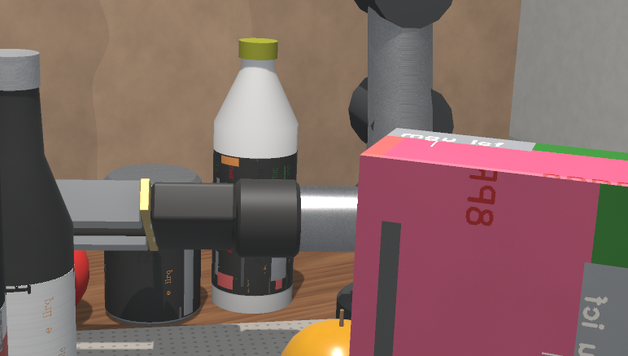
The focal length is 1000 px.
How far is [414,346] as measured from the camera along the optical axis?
419 mm

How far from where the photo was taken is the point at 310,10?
116.1cm

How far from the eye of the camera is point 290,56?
1.162 metres

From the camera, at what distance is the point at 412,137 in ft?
1.446

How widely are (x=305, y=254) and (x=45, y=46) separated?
33.9 cm

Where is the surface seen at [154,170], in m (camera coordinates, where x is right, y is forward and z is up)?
(-0.123, 0.775, 0.006)

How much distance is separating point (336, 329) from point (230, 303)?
0.215 meters

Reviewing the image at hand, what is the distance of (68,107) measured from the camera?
1036mm

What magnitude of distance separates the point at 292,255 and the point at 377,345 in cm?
25.1

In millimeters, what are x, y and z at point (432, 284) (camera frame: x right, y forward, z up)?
(48, 410, -44)

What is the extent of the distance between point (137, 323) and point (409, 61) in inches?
11.20

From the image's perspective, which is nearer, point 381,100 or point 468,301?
point 468,301

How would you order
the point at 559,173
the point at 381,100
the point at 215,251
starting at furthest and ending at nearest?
the point at 215,251 → the point at 381,100 → the point at 559,173

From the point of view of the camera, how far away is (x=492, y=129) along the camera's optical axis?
135.7 cm

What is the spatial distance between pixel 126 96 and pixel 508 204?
735 millimetres

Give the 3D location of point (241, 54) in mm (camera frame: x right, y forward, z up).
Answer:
(-56, 765, 94)

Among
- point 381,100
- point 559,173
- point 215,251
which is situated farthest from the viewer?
point 215,251

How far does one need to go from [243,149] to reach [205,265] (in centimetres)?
17.4

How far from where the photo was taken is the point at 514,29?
4.379 feet

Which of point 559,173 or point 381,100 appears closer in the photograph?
point 559,173

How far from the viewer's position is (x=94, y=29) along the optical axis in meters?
1.031

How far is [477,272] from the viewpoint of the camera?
1.320 ft
